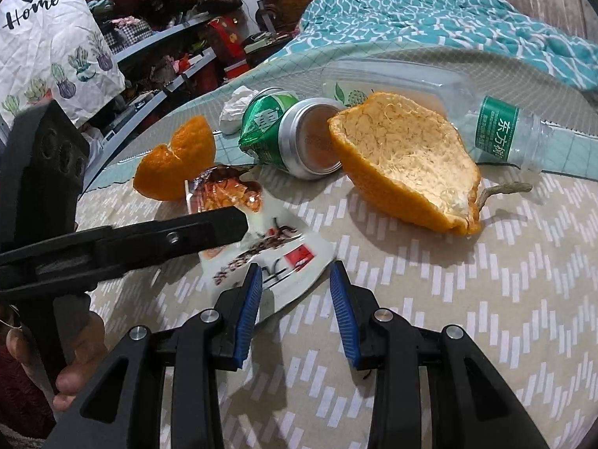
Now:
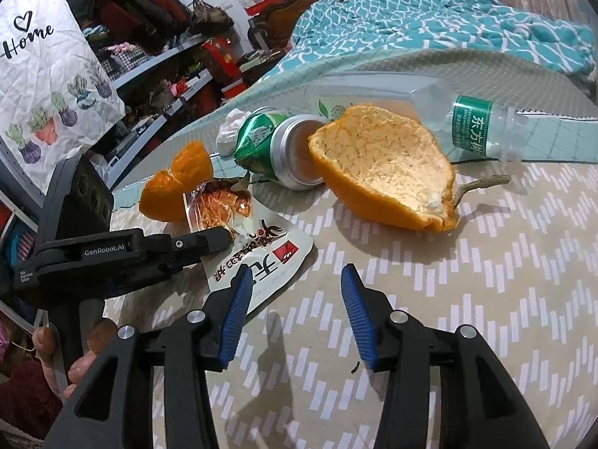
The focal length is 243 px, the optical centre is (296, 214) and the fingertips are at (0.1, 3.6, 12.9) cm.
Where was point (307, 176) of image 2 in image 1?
[318, 163]
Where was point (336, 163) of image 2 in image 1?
[359, 151]
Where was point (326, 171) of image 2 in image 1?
[349, 157]
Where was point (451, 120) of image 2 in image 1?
[475, 120]
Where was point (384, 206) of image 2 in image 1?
[410, 202]
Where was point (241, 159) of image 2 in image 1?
[247, 145]
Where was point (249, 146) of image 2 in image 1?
[254, 131]
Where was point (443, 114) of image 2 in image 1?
[463, 113]
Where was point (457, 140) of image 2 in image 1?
[481, 141]
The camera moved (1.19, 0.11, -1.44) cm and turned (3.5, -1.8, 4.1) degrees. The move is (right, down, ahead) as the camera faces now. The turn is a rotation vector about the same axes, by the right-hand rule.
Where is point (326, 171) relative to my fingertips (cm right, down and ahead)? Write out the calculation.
Match in image 1: (349, 157)
Lens distortion: small
Without the rotation = (349, 157) rotated by (-3.5, 1.8, -4.1) degrees = (353, 168)
Shift in x = 353 - 326 = 27 px
Pixels from centre = 353 - 296 = 57 px
Depth = (focal length * move right - pixels from centre * move ahead) / shift = (243 * 1.19 - 57 * (-1.44)) / 27 = (289.17 - (-82.08)) / 27 = 371.25 / 27 = 13.8 cm
Right of the camera = (x - centre x) * depth / focal length = (326 - 296) * 13.8 / 243 = 1.7 cm
Down from the camera = (y - centre y) * depth / focal length = (171 - 214) * 13.8 / 243 = -2.4 cm
From the fingertips = (right, down, depth) - fingertips = (1.7, -2.4, 13.8) - (0.1, 3.6, 12.9) = (1.6, -6.0, 0.9) cm
Between the fingers? no
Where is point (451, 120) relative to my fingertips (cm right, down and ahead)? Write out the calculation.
Match in image 1: (475, 120)
Lens distortion: too large to triangulate
Depth ≈ 13.3 cm
Right of the camera ≈ 10.7 cm
Down from the camera ≈ -6.5 cm
From the fingertips = (right, down, depth) - fingertips = (10.7, -6.5, 13.3) - (0.1, 3.6, 12.9) = (10.6, -10.1, 0.4) cm
Between the fingers? no
